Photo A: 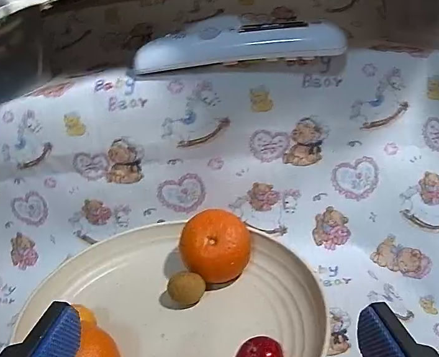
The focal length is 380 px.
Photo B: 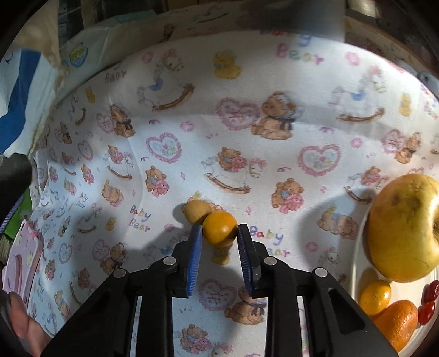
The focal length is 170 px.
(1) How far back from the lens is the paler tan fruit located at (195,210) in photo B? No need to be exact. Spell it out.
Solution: Fourteen centimetres
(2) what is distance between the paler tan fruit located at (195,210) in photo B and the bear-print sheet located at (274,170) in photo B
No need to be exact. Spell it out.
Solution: Seven centimetres
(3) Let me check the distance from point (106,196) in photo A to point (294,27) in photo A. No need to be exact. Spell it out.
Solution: Eighteen centimetres
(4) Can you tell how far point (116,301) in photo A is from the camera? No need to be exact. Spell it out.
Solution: Twenty-five centimetres
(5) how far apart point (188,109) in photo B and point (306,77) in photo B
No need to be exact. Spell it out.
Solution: Eight centimetres
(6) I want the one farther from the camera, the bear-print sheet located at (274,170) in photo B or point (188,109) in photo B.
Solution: The bear-print sheet located at (274,170) in photo B
